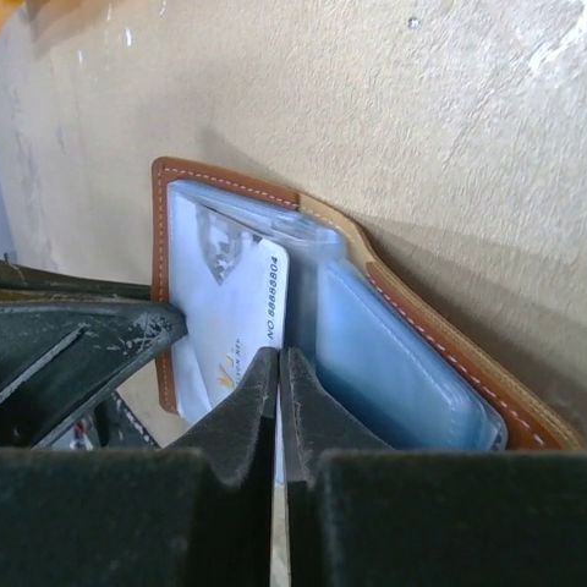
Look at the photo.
Suppose the wallet at pixel (410, 376) and the white credit card at pixel (226, 263) were aligned directly in front of the lens, one behind the other. Which would be hidden, the wallet at pixel (410, 376) or the white credit card at pixel (226, 263)?
(1) the white credit card
(2) the wallet
(1) the white credit card

Suppose a radar at the camera lens pinged once. Would the echo off the white credit card at pixel (226, 263) arrive before the echo off the wallet at pixel (410, 376)?
(1) yes
(2) no
(2) no

